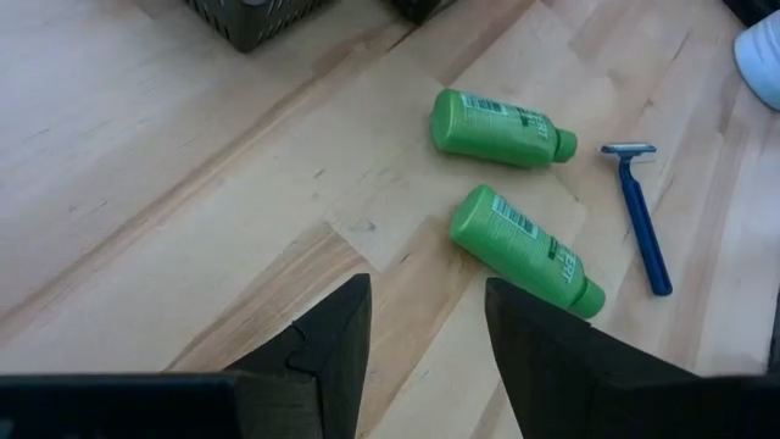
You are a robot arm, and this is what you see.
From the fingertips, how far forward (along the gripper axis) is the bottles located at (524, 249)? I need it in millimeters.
98mm.

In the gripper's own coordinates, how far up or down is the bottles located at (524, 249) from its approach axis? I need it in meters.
0.030m down.

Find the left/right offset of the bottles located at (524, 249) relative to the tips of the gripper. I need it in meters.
0.060m right.

